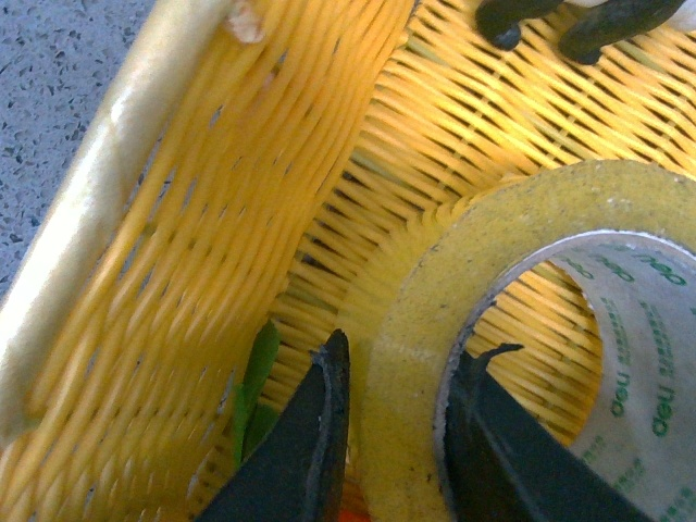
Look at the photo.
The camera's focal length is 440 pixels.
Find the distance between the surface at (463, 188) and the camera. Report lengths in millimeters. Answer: around 144 mm
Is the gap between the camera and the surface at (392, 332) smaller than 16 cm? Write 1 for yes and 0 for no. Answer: 1
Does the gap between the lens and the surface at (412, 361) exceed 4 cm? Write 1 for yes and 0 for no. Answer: 1
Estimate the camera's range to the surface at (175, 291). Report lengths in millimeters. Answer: around 89 mm
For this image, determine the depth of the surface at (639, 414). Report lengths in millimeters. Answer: around 128 mm
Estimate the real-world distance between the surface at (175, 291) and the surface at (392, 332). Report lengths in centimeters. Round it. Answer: around 4 cm
